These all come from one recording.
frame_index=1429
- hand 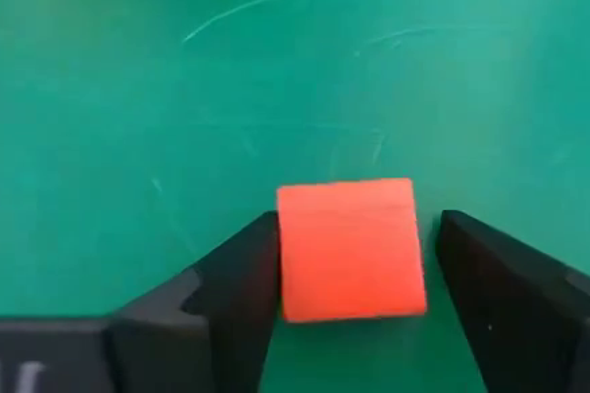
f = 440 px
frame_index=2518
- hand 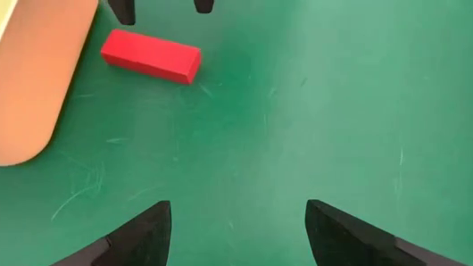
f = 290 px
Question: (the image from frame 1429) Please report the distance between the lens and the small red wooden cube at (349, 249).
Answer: ~3.6 inches

